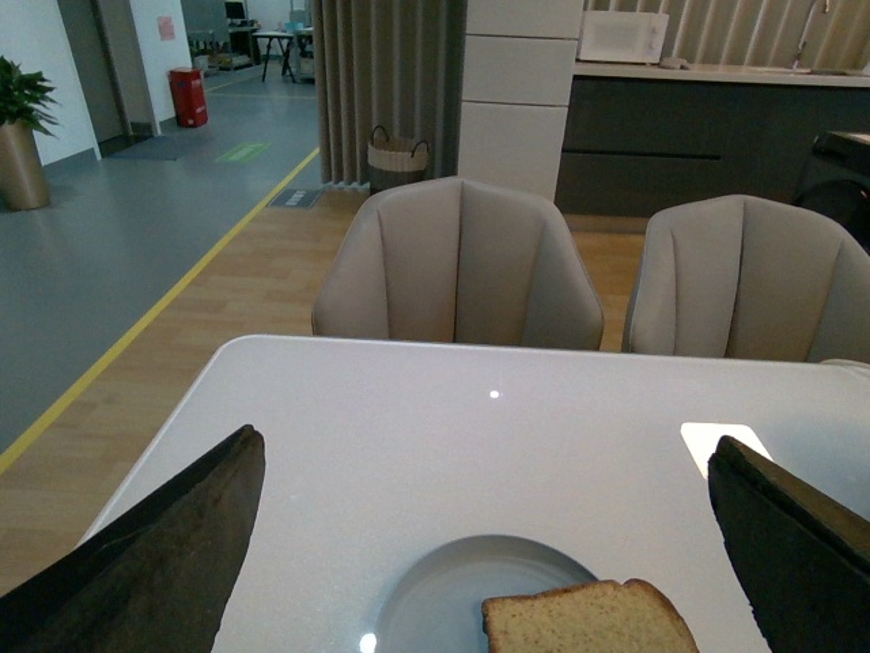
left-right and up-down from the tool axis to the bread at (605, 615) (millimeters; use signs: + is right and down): [+117, +307]
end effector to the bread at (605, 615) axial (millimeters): 161
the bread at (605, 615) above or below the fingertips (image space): below
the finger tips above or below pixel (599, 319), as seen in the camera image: below
